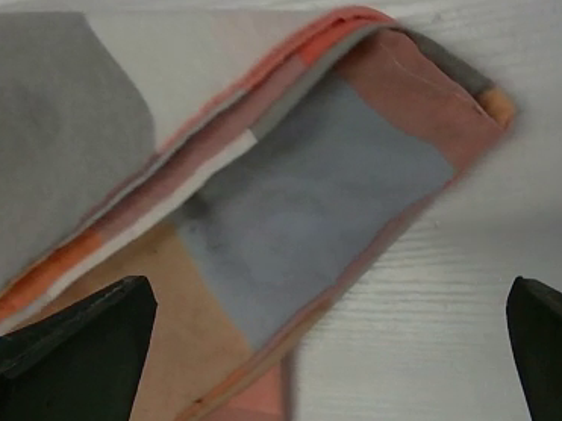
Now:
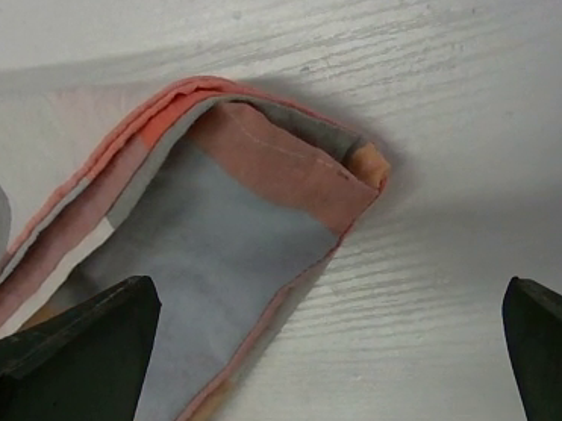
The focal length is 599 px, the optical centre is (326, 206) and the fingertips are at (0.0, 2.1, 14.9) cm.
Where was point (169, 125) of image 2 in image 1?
[330, 46]
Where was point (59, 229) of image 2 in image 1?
[203, 137]
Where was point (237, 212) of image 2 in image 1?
[365, 140]
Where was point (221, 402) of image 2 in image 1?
[318, 320]
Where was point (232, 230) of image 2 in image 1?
[357, 157]
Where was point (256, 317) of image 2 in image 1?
[369, 240]
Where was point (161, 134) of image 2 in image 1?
[320, 53]
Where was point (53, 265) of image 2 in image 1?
[191, 171]
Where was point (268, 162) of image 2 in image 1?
[409, 92]
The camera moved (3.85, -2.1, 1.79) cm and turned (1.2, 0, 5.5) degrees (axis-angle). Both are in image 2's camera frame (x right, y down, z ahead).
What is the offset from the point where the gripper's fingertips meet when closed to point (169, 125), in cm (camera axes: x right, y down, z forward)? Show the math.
In image 1: (330, 46)
Lens distortion: small
Corrected for the turn = (330, 46) rotated by (-1.2, 0, -5.5) degrees = (315, 60)
Disparity in x = 315 - 169 = 146 px
Pixels from centre = 315 - 326 = -11 px
Depth = (focal length * move right - pixels from centre * move ahead) / disparity = (599 * 3.85 - (-11) * 1.79) / 146 = (2306.15 - (-19.69)) / 146 = 2325.84 / 146 = 15.9 cm
Right of the camera = (x - centre x) * depth / focal length = (169 - 326) * 15.9 / 599 = -4.2 cm
Down from the camera = (y - centre y) * depth / focal length = (125 - 206) * 15.9 / 599 = -2.2 cm
From the fingertips = (right, down, depth) - fingertips = (-4.2, -2.2, 15.9) - (0.0, 2.1, 14.9) = (-4.2, -4.3, 1.0) cm
Between the fingers? no
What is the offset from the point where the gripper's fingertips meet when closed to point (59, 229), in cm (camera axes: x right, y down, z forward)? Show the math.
In image 1: (203, 137)
Lens distortion: small
Corrected for the turn = (203, 137) rotated by (-1.2, 0, -5.5) degrees = (198, 162)
Disparity in x = 198 - 59 = 139 px
Pixels from centre = 198 - 326 = -128 px
Depth = (focal length * move right - pixels from centre * move ahead) / disparity = (599 * 3.85 - (-128) * 1.79) / 139 = (2306.15 - (-229.12)) / 139 = 2535.27 / 139 = 18.2 cm
Right of the camera = (x - centre x) * depth / focal length = (59 - 326) * 18.2 / 599 = -8.1 cm
Down from the camera = (y - centre y) * depth / focal length = (229 - 206) * 18.2 / 599 = 0.7 cm
From the fingertips = (right, down, depth) - fingertips = (-8.1, 0.7, 18.2) - (0.0, 2.1, 14.9) = (-8.1, -1.4, 3.3) cm
Between the fingers? no
